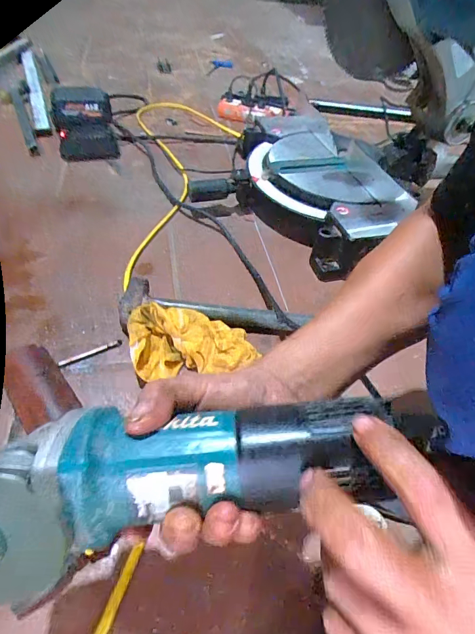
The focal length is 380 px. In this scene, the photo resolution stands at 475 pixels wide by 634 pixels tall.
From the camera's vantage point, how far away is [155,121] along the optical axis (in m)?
0.956

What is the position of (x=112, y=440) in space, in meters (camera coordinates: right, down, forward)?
(-0.075, 0.074, 0.227)

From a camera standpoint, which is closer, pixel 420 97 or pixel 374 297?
pixel 374 297

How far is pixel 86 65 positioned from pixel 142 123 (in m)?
0.302

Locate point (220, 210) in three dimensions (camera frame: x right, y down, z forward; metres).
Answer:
(-0.033, -0.209, 0.743)

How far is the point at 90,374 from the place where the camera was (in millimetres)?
480

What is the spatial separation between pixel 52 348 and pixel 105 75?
3.121ft

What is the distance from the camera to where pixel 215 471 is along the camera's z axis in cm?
21.6

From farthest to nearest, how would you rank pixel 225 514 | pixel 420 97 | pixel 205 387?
pixel 420 97
pixel 205 387
pixel 225 514

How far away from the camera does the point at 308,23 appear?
4.905 ft

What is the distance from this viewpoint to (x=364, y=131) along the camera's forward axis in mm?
1179

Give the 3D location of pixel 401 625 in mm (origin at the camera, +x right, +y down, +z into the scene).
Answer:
(66, 124, 153)

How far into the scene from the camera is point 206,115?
39.63 inches

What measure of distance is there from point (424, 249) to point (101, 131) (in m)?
0.752

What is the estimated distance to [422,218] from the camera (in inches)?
12.41

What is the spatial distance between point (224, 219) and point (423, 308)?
471 millimetres

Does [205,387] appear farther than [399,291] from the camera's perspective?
No

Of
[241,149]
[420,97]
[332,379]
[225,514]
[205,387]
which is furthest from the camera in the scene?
[241,149]

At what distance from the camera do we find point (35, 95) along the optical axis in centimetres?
97.4

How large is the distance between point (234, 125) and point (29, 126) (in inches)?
19.67

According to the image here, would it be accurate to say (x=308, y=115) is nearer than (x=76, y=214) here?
No

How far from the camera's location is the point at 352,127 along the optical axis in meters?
1.169
